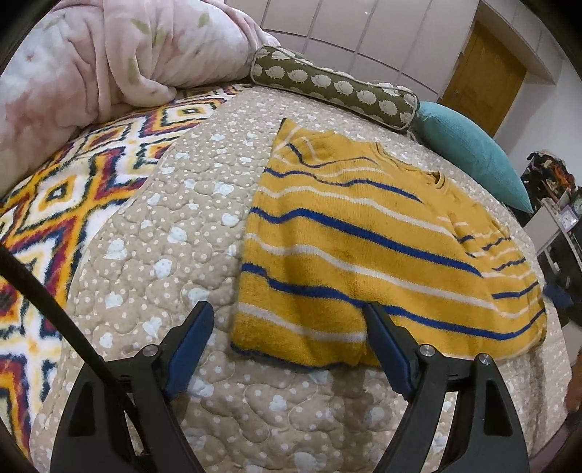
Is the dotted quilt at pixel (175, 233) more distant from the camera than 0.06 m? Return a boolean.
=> True
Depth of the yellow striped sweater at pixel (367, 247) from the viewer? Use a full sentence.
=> The yellow striped sweater at pixel (367, 247) is at a depth of 11.7 cm.
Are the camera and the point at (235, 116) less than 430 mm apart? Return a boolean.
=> True
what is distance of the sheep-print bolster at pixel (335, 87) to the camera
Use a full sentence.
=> In this image, the depth of the sheep-print bolster at pixel (335, 87) is roughly 39.6 cm.
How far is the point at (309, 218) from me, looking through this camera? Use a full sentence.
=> The distance between the lens and the point at (309, 218) is 12.4 cm.
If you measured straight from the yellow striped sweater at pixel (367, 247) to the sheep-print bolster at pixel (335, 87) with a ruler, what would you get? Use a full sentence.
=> The yellow striped sweater at pixel (367, 247) and the sheep-print bolster at pixel (335, 87) are 44.6 cm apart.
